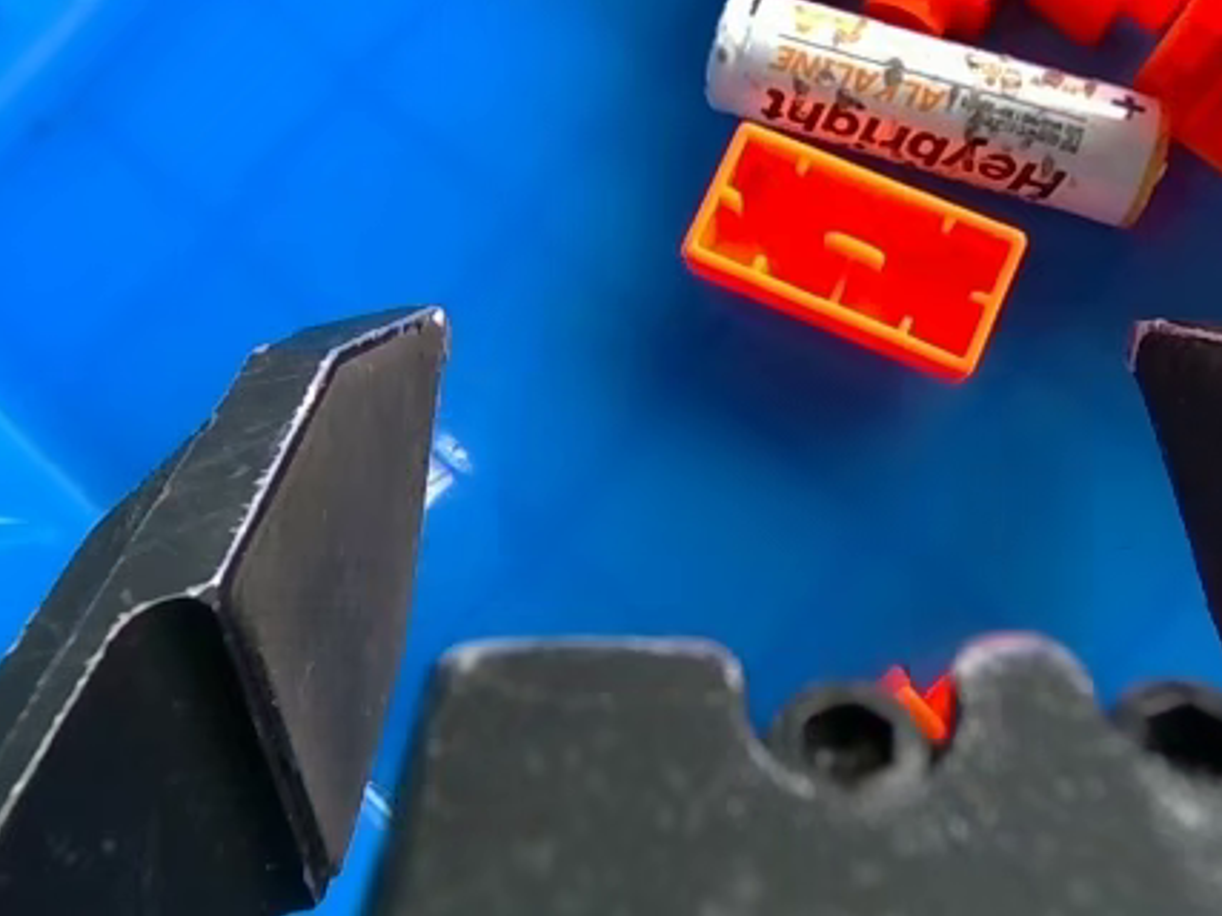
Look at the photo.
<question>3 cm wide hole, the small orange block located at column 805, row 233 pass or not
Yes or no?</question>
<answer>yes</answer>
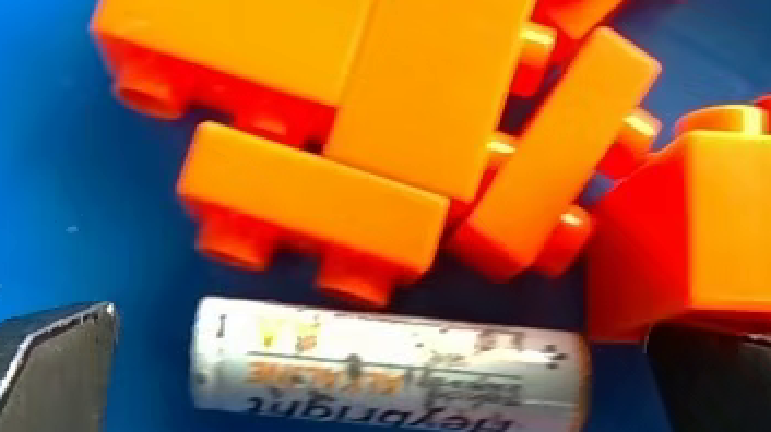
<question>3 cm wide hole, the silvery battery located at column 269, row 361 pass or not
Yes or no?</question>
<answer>yes</answer>
